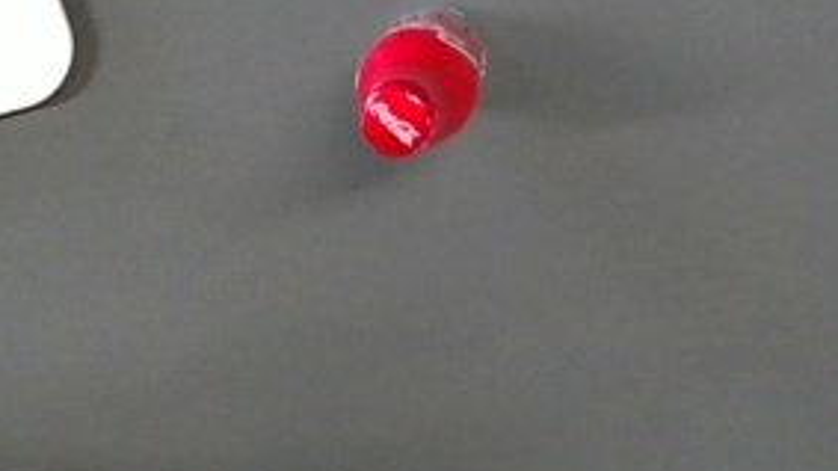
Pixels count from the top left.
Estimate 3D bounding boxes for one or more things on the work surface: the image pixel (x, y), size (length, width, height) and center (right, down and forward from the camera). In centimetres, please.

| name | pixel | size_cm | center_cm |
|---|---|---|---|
| red bottle | [419, 84] | [4.8, 4.3, 15.0] | [0.4, -7.4, 51.4] |

